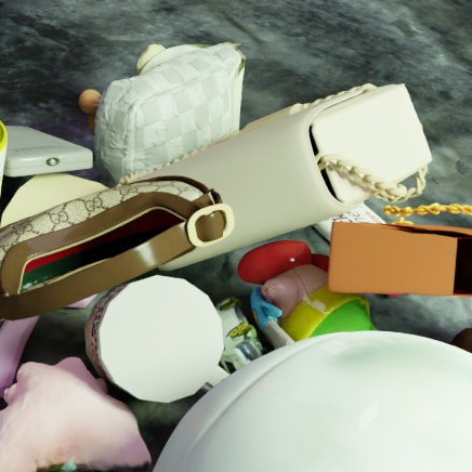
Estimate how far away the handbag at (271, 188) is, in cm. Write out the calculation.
Edge pixels: (144, 176), (405, 87)
True size ≈ 20.9 cm
Size in pixels = √((405 - 144)² + (176 - 87)²) = 276 px
Focal length ≈ 990 px
Depth = focal length · true size / size in pixels = 990 · 20.9 / 276 = 75.0 cm
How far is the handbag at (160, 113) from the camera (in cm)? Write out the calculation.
Edge pixels: (94, 133), (245, 65)
True size ≈ 14.8 cm
Size in pixels = √((245 - 94)² + (133 - 65)²) = 166 px
Depth = focal length · true size / size in pixels = 990 · 14.8 / 166 = 88.3 cm
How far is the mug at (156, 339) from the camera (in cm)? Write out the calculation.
Edge pixels: (85, 339), (223, 339)
True size ≈ 8.8 cm
Size in pixels = 223 - 85 = 138 px
Depth = focal length · true size / size in pixels = 990 · 8.8 / 138 = 63.1 cm
